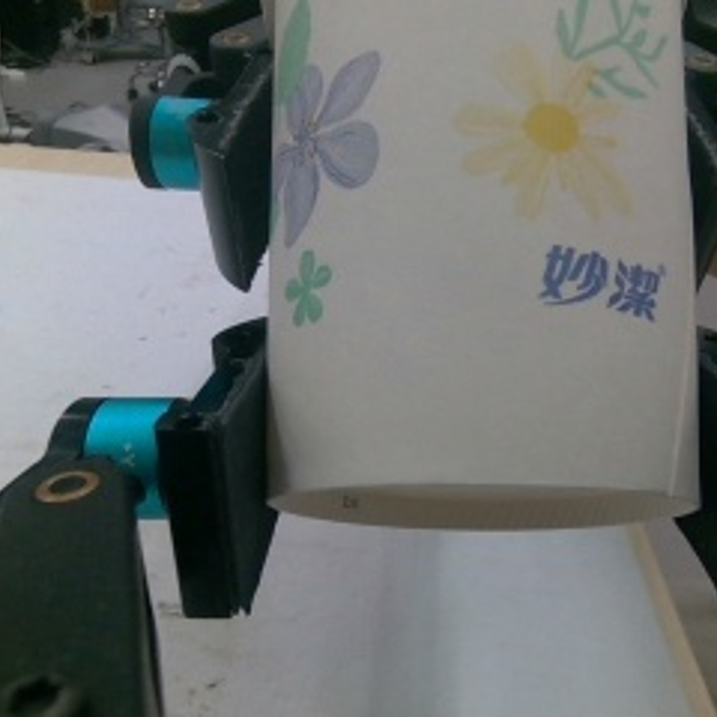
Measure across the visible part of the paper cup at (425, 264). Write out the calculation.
Physical size ≈ 4.6 cm
Endpoints: (270, 264), (691, 264)
Apparent size = 691 - 270 = 421 px
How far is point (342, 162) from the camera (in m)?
0.066
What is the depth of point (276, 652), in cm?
19.8
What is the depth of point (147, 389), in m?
0.299
